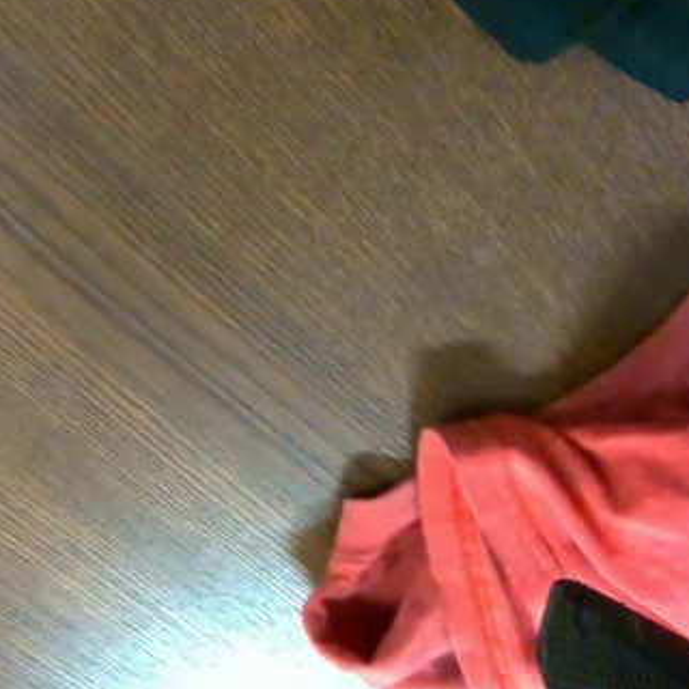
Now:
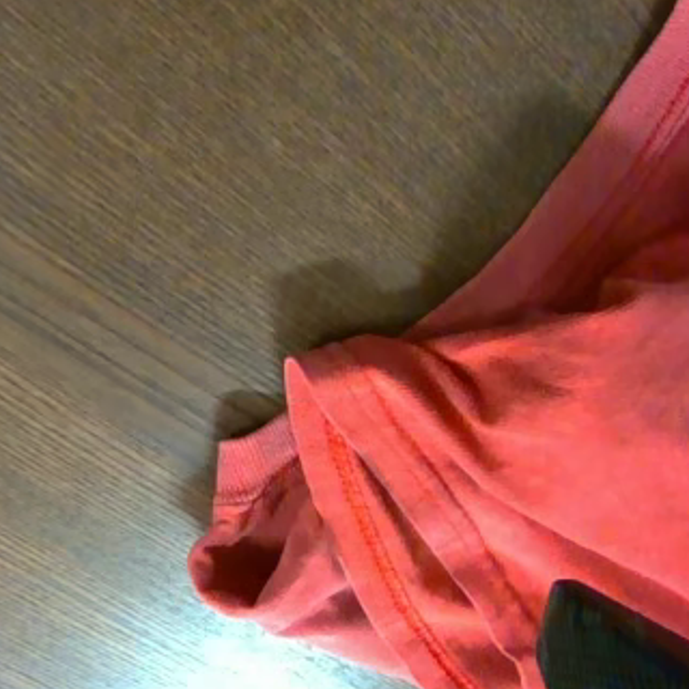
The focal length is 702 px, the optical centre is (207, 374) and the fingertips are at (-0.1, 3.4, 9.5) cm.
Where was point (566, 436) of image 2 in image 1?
out of view
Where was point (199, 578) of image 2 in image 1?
[314, 629]
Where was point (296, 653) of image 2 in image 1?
out of view
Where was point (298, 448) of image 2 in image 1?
[422, 515]
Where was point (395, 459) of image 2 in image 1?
[514, 535]
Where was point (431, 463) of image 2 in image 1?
[549, 543]
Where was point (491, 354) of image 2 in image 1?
[631, 449]
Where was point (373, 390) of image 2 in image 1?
[508, 469]
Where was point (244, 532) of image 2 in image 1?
[359, 589]
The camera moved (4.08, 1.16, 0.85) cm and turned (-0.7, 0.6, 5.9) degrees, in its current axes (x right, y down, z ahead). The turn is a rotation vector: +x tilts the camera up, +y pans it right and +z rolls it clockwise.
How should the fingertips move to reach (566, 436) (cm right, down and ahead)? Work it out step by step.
Same point in image 1: out of view, so can't triangulate
Estimated depth: about 19.0 cm
Right of the camera = (x - centre x) * depth / focal length = (566 - 207) * 19.0 / 702 = 9.7 cm
Down from the camera = (y - centre y) * depth / focal length = (436 - 374) * 19.0 / 702 = 1.7 cm
Offset = (right, down, depth) - fingertips = (9.7, 1.7, 19.0) - (-0.1, 3.4, 9.5) = (9.8, -1.7, 9.5) cm
Between the fingers? no
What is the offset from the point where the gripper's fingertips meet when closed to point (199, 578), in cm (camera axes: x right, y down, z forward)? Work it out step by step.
Same point in image 1: (314, 629)
Lens distortion: small
With the camera's turn undone = (314, 629) rotated by (0.7, -0.6, -5.9) degrees = (331, 607)
Shift in x = 331 - 199 = 132 px
Pixels from centre = 331 - 207 = 124 px
Depth = (focal length * move right - pixels from centre * move ahead) / shift = (702 * 4.08 - 124 * 0.85) / 132 = (2864.16 - 105.4) / 132 = 2758.76 / 132 = 20.9 cm
Right of the camera = (x - centre x) * depth / focal length = (199 - 207) * 20.9 / 702 = -0.2 cm
Down from the camera = (y - centre y) * depth / focal length = (578 - 374) * 20.9 / 702 = 6.1 cm
Offset = (right, down, depth) - fingertips = (-0.2, 6.1, 20.9) - (-0.1, 3.4, 9.5) = (-0.1, 2.7, 11.4) cm
Between the fingers? no
